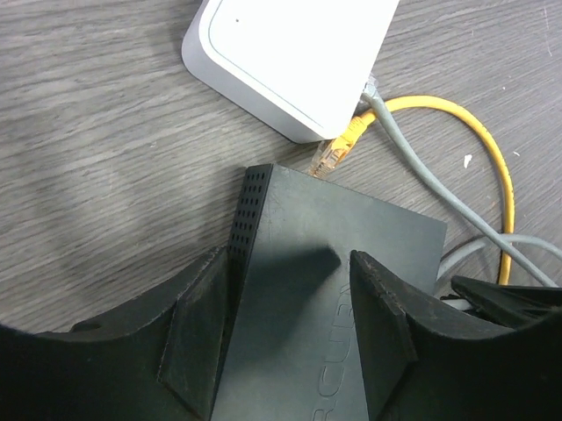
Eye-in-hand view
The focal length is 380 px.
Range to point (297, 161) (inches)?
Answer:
Close to 6.9 in.
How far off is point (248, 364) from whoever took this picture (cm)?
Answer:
Roughly 13.9 cm.
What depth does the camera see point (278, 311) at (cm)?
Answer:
Point (278, 311) sits about 14.3 cm away.
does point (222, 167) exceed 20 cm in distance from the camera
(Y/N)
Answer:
N.
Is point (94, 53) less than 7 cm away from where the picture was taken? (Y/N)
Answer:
N.
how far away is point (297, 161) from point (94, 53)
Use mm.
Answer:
approx 89 mm
